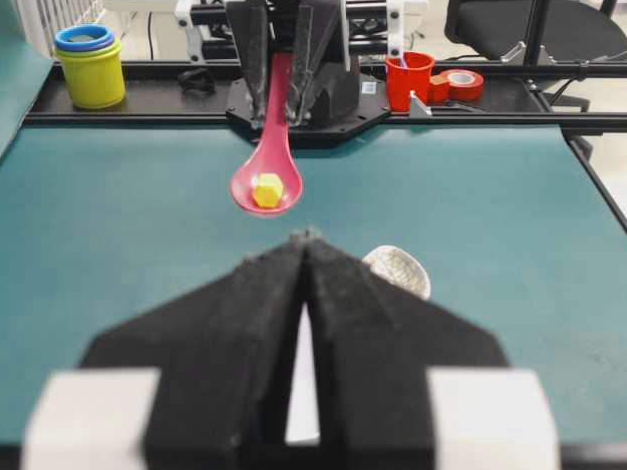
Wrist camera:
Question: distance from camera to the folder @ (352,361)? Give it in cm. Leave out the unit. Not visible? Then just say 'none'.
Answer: none

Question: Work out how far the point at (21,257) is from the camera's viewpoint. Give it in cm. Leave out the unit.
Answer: 59.0

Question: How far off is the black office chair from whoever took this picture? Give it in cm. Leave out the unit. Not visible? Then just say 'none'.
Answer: 182.3

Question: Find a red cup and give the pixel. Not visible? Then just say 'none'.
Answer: (410,80)

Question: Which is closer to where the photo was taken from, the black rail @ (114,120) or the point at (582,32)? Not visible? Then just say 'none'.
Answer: black rail @ (114,120)

